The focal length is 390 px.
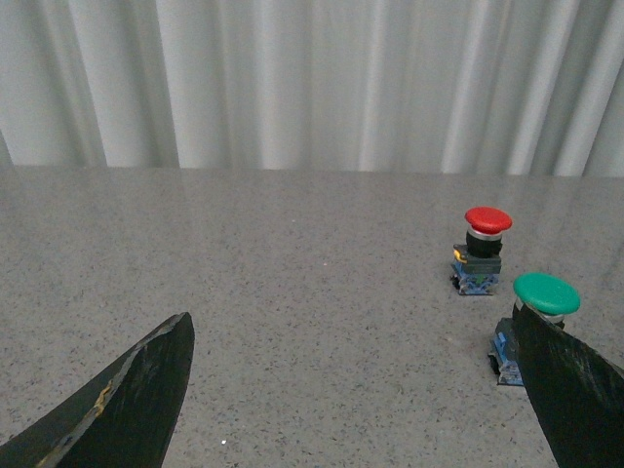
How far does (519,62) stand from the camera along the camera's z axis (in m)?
0.586

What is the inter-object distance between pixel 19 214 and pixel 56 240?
0.373 feet

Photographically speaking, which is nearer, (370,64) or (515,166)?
(370,64)

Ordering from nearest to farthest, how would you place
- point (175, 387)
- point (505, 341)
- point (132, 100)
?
point (175, 387) < point (505, 341) < point (132, 100)

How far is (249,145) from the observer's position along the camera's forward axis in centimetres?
66.7

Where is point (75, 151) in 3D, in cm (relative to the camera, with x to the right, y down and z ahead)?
(-42.7, -16.0, 69.8)

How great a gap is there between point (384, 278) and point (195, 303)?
7.11 inches

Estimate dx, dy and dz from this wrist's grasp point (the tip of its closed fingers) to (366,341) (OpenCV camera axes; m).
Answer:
(0.034, 0.059, 0.207)

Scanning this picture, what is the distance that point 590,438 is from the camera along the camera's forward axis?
0.075 meters

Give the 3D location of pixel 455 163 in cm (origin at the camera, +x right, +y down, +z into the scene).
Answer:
(23.9, -12.7, 64.4)

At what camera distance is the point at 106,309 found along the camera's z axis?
13.37 inches

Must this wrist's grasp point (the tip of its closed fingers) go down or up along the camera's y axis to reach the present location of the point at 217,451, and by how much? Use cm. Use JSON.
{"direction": "down", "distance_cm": 10.4}

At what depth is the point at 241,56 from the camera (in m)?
0.601

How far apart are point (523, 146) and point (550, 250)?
26.2 cm

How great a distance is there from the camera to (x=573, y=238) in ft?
1.514

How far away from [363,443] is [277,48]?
0.538 m

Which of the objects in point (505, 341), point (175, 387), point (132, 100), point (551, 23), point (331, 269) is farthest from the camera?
point (132, 100)

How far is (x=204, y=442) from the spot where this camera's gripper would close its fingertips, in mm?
181

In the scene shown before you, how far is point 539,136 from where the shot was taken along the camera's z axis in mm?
629

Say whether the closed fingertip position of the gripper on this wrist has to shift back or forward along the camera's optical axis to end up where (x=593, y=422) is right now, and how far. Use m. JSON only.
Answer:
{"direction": "back", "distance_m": 0.027}

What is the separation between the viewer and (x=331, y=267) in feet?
1.315

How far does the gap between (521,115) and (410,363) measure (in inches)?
19.88

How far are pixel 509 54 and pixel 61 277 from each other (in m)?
0.661

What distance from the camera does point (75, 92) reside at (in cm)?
64.8

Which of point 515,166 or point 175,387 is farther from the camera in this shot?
point 515,166

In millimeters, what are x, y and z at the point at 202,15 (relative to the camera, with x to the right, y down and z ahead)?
(-161, -331, 568)
